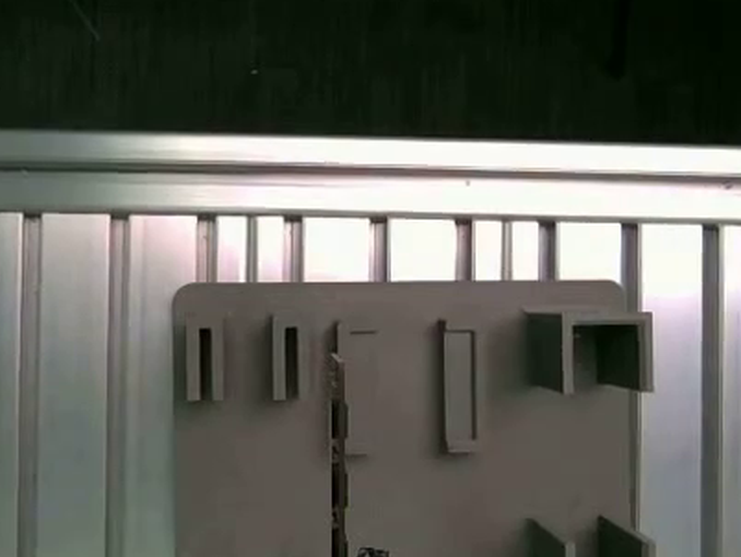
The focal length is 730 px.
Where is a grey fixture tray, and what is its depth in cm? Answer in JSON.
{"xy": [493, 439], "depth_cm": 33.1}
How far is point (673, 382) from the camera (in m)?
0.34
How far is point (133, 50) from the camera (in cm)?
113.6
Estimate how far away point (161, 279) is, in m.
0.33
